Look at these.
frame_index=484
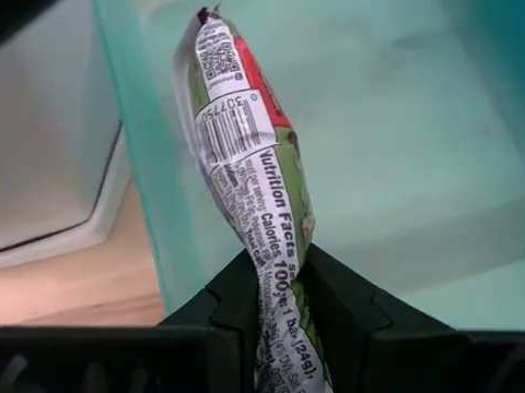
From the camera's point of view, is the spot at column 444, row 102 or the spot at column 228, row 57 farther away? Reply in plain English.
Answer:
The more distant is the spot at column 444, row 102.
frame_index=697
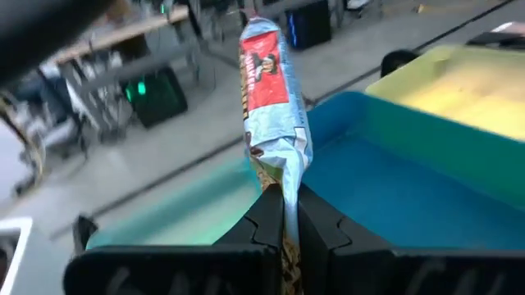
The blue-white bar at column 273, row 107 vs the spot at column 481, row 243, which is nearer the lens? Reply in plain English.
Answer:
The blue-white bar at column 273, row 107, it seems.
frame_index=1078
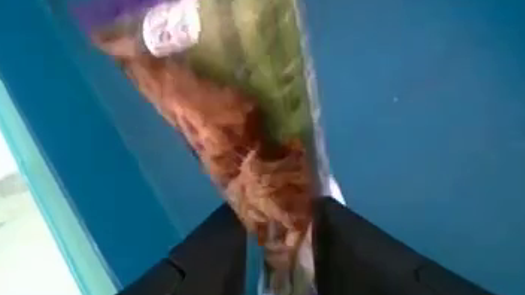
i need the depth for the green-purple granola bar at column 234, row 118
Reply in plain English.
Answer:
It's about 3.4 inches away.
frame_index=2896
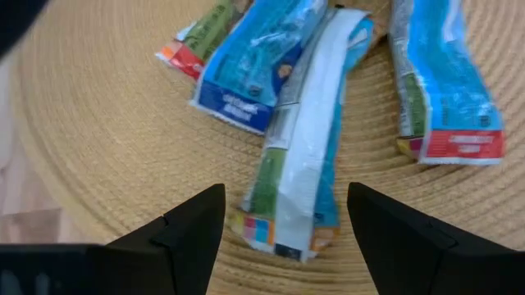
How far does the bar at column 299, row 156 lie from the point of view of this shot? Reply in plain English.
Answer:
Maybe 3.9 inches.
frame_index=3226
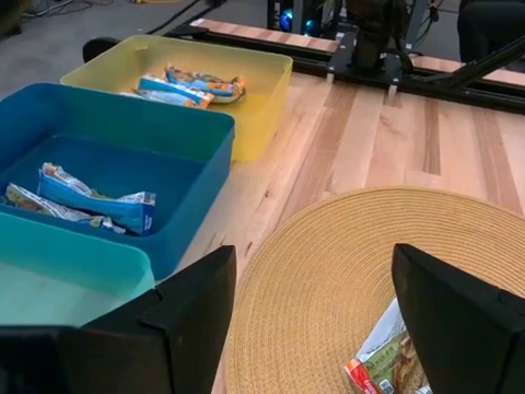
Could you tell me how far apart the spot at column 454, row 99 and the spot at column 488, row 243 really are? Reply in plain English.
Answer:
About 12.3 inches apart.
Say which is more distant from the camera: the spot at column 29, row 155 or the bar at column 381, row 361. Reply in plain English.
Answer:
The spot at column 29, row 155 is farther.
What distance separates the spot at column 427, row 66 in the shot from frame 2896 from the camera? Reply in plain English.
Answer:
I'd estimate 4.5 inches.
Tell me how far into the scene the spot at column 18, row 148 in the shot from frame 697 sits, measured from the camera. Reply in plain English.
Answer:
Depth: 95.8 inches.
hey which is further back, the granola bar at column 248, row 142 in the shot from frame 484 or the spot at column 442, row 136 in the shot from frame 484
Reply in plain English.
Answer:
The spot at column 442, row 136 in the shot from frame 484 is more distant.
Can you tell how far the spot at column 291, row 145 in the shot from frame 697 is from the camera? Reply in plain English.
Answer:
Somewhere near 4.0 inches.
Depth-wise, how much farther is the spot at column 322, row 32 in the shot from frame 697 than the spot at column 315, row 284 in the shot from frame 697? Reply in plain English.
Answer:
121.9 inches more distance.
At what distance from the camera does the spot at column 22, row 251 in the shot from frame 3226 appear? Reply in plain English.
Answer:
12.0 inches from the camera.
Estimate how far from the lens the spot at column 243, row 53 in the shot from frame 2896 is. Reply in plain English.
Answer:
4.3 inches or so.
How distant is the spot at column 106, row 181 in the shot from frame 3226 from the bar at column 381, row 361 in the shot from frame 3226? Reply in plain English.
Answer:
Just about 13.2 inches.
